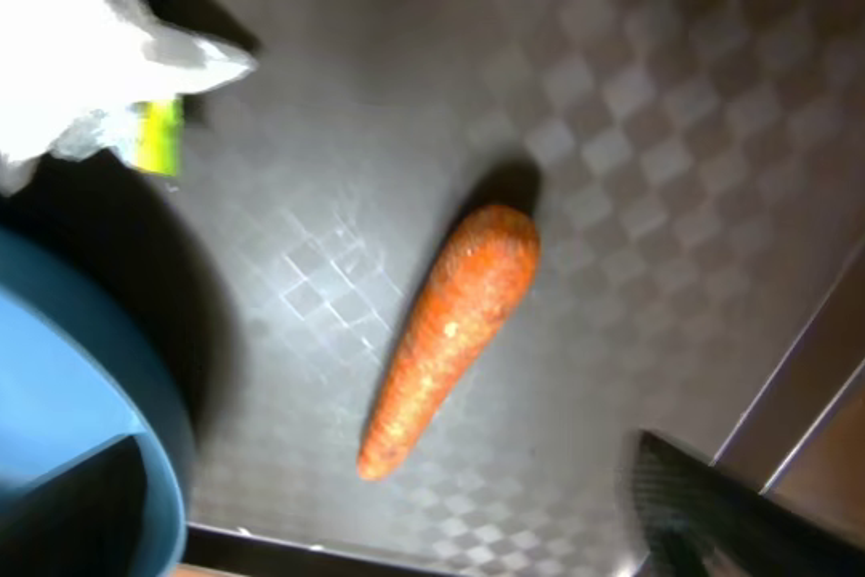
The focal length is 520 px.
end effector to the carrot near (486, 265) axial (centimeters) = 7
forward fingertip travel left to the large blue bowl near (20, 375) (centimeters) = 12
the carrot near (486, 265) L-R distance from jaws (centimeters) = right by 3
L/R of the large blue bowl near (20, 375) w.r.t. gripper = left
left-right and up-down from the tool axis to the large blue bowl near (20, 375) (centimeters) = left by 16, then down by 6
